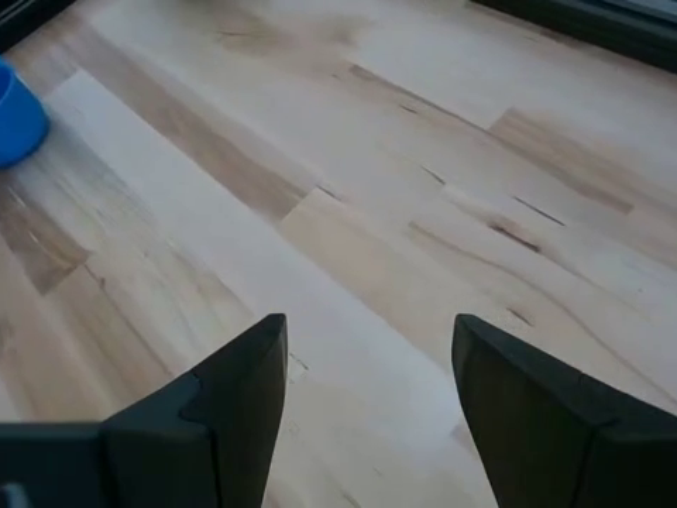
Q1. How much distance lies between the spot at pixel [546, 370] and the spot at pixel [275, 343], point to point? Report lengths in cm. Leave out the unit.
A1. 4.9

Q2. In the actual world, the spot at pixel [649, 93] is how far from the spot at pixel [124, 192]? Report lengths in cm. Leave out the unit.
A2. 34.5

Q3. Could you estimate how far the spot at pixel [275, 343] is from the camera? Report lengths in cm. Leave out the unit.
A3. 8.9

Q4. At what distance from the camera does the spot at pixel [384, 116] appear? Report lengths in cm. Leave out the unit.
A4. 30.8

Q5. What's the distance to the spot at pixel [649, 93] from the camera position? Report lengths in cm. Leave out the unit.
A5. 27.7

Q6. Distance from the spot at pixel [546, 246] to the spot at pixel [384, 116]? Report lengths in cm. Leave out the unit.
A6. 13.5

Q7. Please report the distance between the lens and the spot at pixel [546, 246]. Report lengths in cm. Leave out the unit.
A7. 24.2

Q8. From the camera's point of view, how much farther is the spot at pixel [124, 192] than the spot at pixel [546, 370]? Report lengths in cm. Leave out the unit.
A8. 24.4

